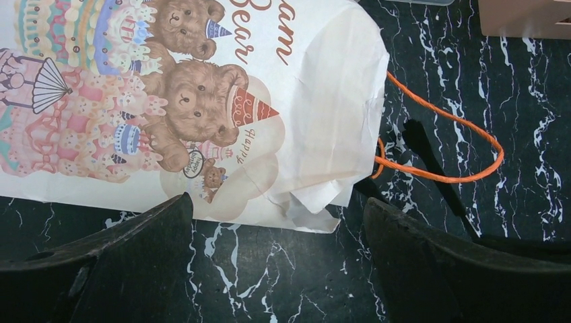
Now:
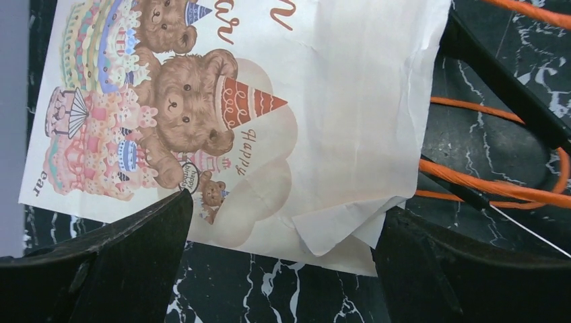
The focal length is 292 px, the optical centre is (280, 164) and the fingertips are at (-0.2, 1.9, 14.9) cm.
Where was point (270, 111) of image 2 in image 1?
[267, 118]
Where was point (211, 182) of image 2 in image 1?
[214, 167]
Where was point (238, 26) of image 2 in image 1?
[252, 52]
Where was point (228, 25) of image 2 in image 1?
[244, 49]
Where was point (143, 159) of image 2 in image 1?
[147, 143]
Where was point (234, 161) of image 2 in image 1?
[236, 152]
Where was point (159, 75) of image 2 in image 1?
[172, 71]
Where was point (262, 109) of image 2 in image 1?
[262, 115]
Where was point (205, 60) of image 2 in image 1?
[222, 70]
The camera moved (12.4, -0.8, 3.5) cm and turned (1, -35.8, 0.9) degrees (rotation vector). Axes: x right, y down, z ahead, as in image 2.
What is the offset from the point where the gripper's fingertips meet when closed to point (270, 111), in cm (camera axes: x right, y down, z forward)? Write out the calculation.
Same point in image 1: (267, 118)
Lens distortion: small
Without the rotation = (267, 118) rotated by (-1, 35.8, -0.9) degrees = (470, 114)
Disparity in x = 470 - 270 = 200 px
Pixels from centre = 470 - 280 = 190 px
Depth = (focal length * move right - pixels from centre * move ahead) / disparity = (292 * 12.4 - 190 * 3.5) / 200 = (3620.8 - 665) / 200 = 2955.8 / 200 = 14.8 cm
Right of the camera = (x - centre x) * depth / focal length = (270 - 280) * 14.8 / 292 = -0.5 cm
Down from the camera = (y - centre y) * depth / focal length = (111 - 164) * 14.8 / 292 = -2.7 cm
Offset = (right, down, depth) - fingertips = (-0.5, -2.7, 14.8) - (-0.2, 1.9, 14.9) = (-0.3, -4.6, -0.1) cm
Between the fingers? no
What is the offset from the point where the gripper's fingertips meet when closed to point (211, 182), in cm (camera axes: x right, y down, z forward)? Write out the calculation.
Same point in image 1: (214, 167)
Lens distortion: small
Without the rotation = (214, 167) rotated by (-1, 35.8, -0.9) degrees = (404, 172)
Disparity in x = 404 - 211 = 193 px
Pixels from centre = 404 - 280 = 124 px
Depth = (focal length * move right - pixels from centre * move ahead) / disparity = (292 * 12.4 - 124 * 3.5) / 193 = (3620.8 - 434) / 193 = 3186.8 / 193 = 16.5 cm
Right of the camera = (x - centre x) * depth / focal length = (211 - 280) * 16.5 / 292 = -3.9 cm
Down from the camera = (y - centre y) * depth / focal length = (182 - 164) * 16.5 / 292 = 1.0 cm
Offset = (right, down, depth) - fingertips = (-3.9, 1.0, 16.5) - (-0.2, 1.9, 14.9) = (-3.7, -0.9, 1.6) cm
Between the fingers? no
